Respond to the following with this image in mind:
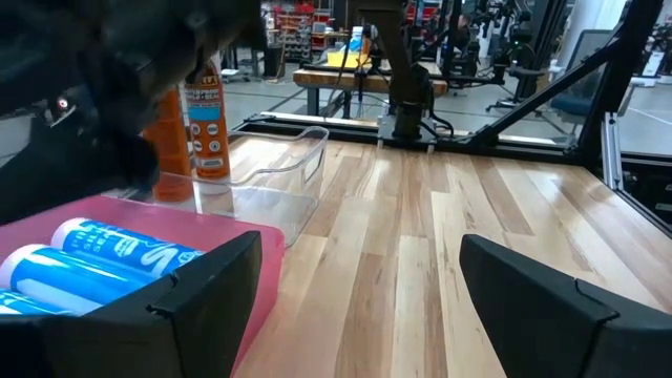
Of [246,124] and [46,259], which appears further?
[246,124]

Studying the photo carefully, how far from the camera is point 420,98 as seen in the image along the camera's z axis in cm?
70.1

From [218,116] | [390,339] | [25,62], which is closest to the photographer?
[25,62]

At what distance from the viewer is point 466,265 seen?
0.342ft

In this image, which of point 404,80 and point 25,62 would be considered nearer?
point 25,62

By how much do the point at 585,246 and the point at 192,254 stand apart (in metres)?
0.474

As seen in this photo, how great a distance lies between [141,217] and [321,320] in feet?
0.743

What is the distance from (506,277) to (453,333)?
254 mm

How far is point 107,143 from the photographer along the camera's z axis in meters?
0.212

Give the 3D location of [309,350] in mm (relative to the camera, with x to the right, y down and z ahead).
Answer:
(-24, 133, 284)

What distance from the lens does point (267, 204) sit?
1.431ft

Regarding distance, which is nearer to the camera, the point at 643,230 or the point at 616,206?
the point at 643,230

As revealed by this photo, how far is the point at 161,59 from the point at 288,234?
10.38 inches

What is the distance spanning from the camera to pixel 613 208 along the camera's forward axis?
0.535 metres

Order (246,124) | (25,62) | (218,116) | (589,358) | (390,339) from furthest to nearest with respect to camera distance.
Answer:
(246,124) > (218,116) > (390,339) > (25,62) > (589,358)

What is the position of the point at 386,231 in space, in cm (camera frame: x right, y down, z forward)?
(6.4, 5.2, 45.2)

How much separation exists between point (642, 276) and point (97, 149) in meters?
0.542

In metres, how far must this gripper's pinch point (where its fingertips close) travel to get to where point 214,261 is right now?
0.049

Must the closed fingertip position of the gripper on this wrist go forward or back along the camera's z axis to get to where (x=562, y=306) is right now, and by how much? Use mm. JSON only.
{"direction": "back", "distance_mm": 43}

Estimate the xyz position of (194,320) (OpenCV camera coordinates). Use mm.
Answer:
(-27, 25, 65)

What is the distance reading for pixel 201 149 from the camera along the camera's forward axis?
0.477 m

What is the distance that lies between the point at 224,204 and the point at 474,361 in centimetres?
33.1

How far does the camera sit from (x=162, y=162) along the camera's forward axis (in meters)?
0.415

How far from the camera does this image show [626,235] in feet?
1.518

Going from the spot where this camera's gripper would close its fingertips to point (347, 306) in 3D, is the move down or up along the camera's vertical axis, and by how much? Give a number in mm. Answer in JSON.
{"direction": "down", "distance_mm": 92}

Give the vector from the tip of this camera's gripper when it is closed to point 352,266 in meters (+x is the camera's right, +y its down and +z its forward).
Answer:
(0.006, 0.065, 0.276)

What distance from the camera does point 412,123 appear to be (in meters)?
0.735
